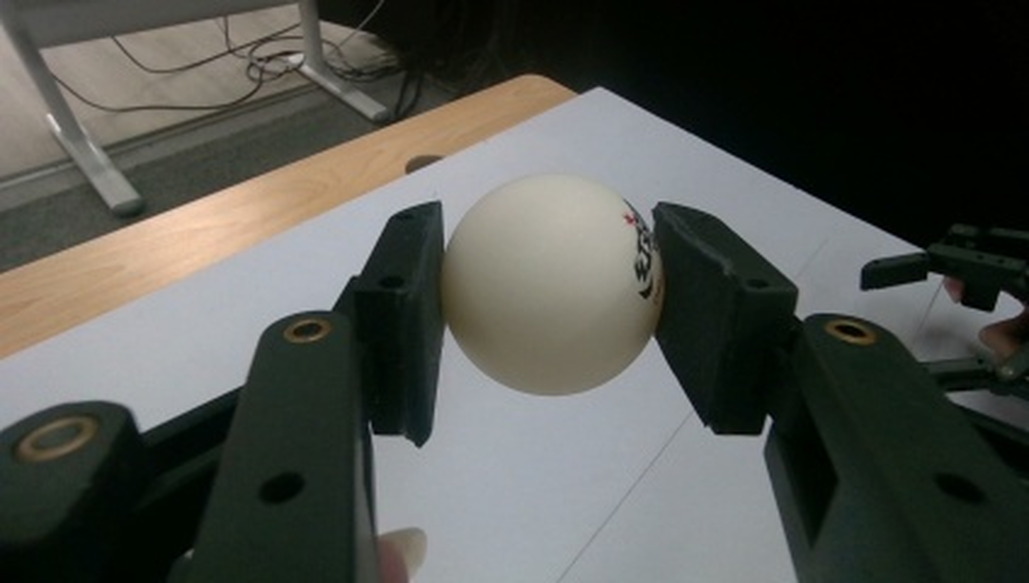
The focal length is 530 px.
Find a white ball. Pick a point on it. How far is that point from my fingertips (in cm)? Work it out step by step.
Where the fingertips would meet: pixel (537, 268), depth ≈ 10.8 cm
White ball: pixel (552, 285), depth ≈ 9.1 cm
Ahead = object depth − fingertip depth = 9.1 − 10.8 = -1.7 cm
Right of the fingertips ≈ 0.2 cm
Down from the fingertips ≈ 0.4 cm
Total distance = √(ahead² + right² + down²) = √((-1.7)² + 0.2² + 0.4²) = 1.8 cm
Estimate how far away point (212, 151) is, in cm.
158.5
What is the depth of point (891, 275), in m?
0.369
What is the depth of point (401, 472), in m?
0.279
